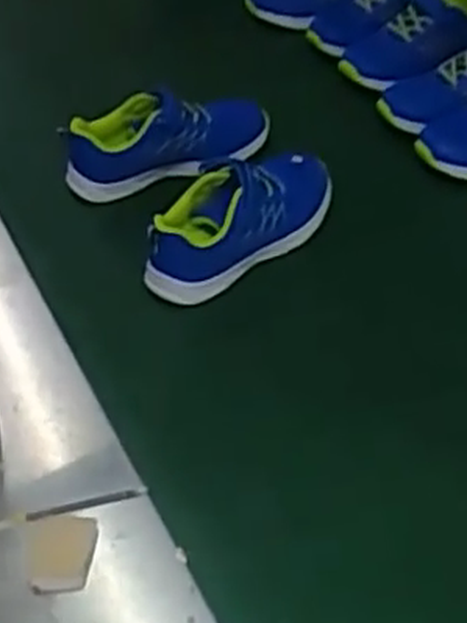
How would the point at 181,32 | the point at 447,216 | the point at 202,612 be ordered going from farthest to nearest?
the point at 181,32
the point at 447,216
the point at 202,612

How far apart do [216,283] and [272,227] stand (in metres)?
0.081

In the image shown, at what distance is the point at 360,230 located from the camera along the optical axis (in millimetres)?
923

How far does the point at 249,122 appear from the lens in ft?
3.289

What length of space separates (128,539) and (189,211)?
344 mm

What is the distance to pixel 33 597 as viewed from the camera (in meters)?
0.622

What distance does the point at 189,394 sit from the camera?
841mm

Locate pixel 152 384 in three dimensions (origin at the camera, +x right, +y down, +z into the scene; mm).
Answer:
(-78, 70, 866)

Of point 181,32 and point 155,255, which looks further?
point 181,32

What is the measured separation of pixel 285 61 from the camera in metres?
1.154

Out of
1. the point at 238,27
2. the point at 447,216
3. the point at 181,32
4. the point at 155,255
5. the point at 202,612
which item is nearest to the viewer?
the point at 202,612

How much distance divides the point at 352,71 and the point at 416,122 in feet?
0.479

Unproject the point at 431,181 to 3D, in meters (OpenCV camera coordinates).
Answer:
(0.214, -0.141, 0.990)

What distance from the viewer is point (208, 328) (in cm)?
87.4

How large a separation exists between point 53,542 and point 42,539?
11 millimetres

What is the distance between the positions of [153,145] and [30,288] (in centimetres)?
19.9

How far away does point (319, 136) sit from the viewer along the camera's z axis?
41.02 inches

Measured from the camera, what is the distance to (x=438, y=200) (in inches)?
38.07

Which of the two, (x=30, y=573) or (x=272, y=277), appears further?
(x=272, y=277)

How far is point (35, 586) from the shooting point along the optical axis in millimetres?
627

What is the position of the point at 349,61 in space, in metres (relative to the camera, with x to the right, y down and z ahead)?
(0.141, -0.306, 1.103)

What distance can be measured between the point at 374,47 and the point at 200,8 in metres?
0.371
